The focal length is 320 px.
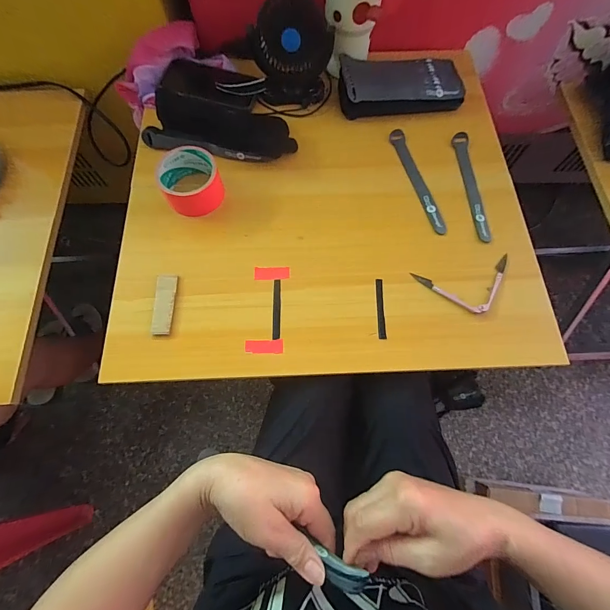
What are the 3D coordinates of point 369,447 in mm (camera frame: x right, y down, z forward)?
(85, 188, 426)

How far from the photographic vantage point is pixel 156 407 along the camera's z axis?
92.8 centimetres

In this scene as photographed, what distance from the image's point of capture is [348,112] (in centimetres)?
53.6

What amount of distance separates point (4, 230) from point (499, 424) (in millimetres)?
1269

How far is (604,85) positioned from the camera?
59.0cm

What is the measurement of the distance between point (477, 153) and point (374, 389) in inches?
16.33

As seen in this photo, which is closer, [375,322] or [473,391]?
[375,322]

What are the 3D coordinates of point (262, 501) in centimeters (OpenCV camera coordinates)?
(-3.5, 15.9, 26.1)

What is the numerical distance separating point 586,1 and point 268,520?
89.3cm

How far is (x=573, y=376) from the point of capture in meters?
0.971

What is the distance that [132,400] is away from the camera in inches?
36.46

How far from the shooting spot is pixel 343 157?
52.5cm

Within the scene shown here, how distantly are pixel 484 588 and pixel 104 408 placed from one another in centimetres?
94.6

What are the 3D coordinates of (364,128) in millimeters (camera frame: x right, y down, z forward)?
(99, -293, 536)

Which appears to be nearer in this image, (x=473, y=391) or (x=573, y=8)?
(x=573, y=8)

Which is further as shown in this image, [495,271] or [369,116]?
[369,116]

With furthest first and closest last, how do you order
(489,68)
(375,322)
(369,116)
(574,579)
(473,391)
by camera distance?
(473,391) > (489,68) > (369,116) > (375,322) > (574,579)

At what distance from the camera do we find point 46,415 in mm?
937

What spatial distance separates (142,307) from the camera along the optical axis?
431 mm

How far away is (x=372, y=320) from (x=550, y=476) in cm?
86.7

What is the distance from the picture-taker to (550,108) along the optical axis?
2.301ft

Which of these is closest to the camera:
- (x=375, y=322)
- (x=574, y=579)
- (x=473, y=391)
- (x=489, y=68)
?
(x=574, y=579)

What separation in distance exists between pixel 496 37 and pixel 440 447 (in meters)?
0.720
